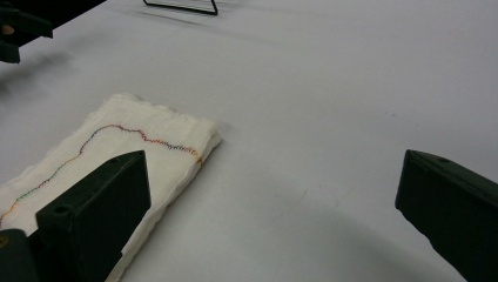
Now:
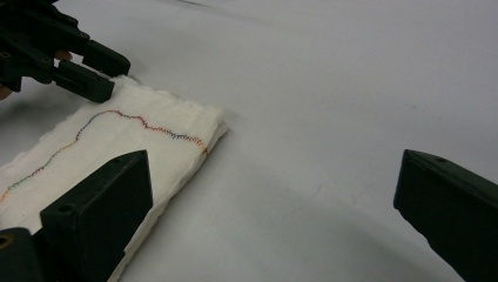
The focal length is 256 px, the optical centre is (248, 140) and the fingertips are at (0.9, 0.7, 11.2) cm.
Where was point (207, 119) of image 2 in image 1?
[201, 131]
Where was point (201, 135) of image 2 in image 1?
[195, 146]
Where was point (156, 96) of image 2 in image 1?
[155, 111]
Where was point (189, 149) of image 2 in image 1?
[184, 159]
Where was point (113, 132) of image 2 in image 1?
[114, 145]
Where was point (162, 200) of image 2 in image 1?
[159, 206]
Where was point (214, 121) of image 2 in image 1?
[207, 132]
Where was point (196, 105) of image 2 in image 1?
[192, 118]
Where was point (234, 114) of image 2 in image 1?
[228, 126]
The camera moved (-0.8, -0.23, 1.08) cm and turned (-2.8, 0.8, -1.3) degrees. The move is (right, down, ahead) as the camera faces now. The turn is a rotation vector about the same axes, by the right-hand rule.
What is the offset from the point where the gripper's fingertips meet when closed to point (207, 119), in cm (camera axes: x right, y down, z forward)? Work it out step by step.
In image 1: (201, 131)
Lens distortion: small
With the camera's turn undone = (201, 131) rotated by (2.8, -0.8, 1.3) degrees = (198, 117)
Disparity in x = 198 - 207 = -9 px, too small to triangulate
Depth ≈ 16.8 cm
Right of the camera = (x - centre x) * depth / focal length = (207 - 248) * 16.8 / 256 = -2.7 cm
Down from the camera = (y - centre y) * depth / focal length = (119 - 140) * 16.8 / 256 = -1.4 cm
Offset = (right, down, depth) - fingertips = (-2.7, -1.4, 16.8) - (0.9, 0.7, 11.2) = (-3.6, -2.1, 5.6) cm
Would closing now pinch that exact spot? no
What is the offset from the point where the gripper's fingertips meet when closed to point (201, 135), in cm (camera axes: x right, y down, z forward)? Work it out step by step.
In image 1: (195, 146)
Lens distortion: small, but there's too little parallax to triangulate reliably
Depth ≈ 15.9 cm
Right of the camera = (x - centre x) * depth / focal length = (201 - 248) * 15.9 / 256 = -2.9 cm
Down from the camera = (y - centre y) * depth / focal length = (135 - 140) * 15.9 / 256 = -0.3 cm
Offset = (right, down, depth) - fingertips = (-2.9, -0.3, 15.9) - (0.9, 0.7, 11.2) = (-3.8, -1.0, 4.7) cm
Would closing now pinch that exact spot? no
